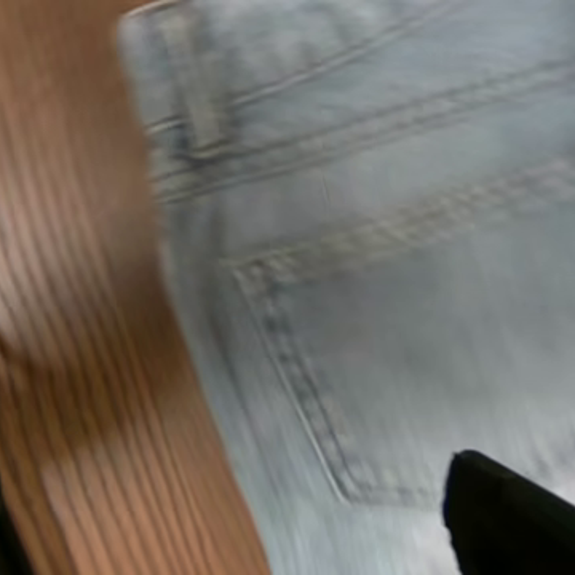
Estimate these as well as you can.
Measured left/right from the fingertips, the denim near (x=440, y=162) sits 8.2 centimetres to the right.
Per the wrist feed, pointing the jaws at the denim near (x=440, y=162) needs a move up.
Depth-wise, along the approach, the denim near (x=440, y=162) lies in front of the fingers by 12.2 centimetres.
